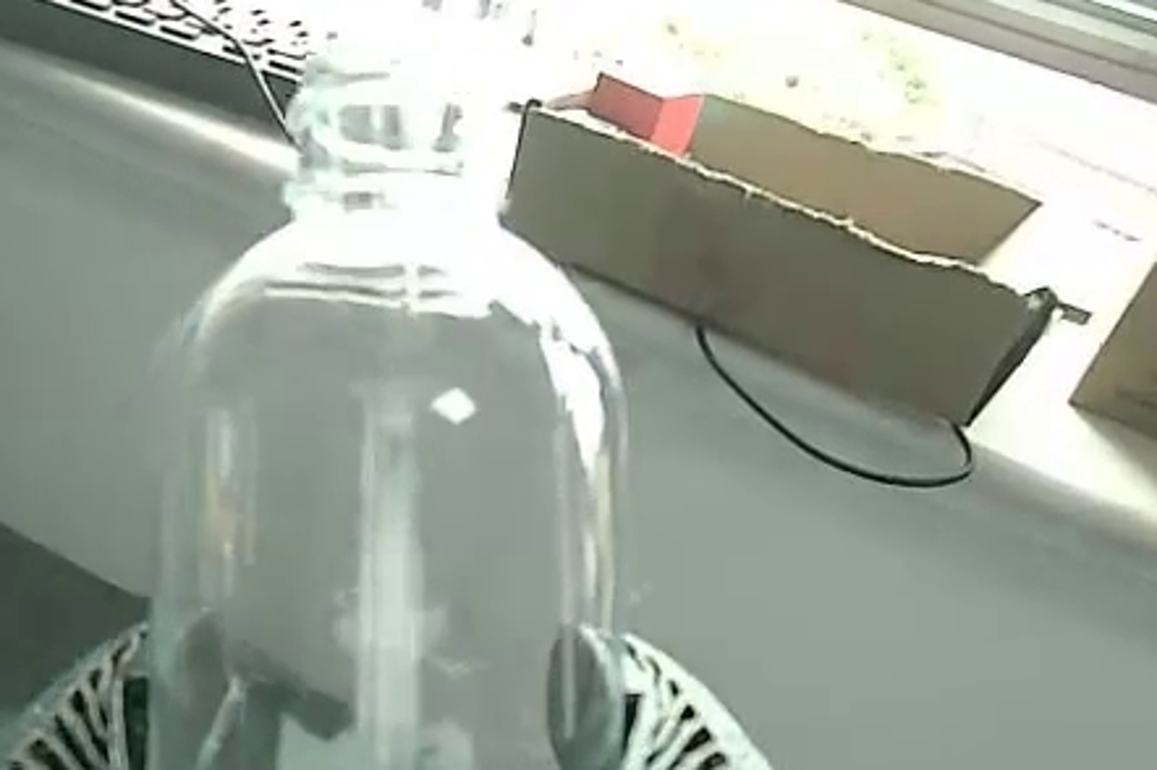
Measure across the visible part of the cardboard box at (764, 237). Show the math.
True size ≈ 19.0 cm
Opposite edges: (516, 162), (1046, 324)
Apparent size = sqrt((1046 - 516)^2 + (324 - 162)^2) = 554 px
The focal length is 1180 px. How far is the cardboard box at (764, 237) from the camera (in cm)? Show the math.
Depth = focal length * true size / apparent size = 1180 * 19.0 / 554 = 40.5 cm
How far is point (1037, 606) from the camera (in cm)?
45.0
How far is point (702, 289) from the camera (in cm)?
42.8
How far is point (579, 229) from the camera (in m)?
0.45
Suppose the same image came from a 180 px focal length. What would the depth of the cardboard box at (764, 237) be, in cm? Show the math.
Depth = focal length * true size / apparent size = 180 * 19.0 / 554 = 6.2 cm
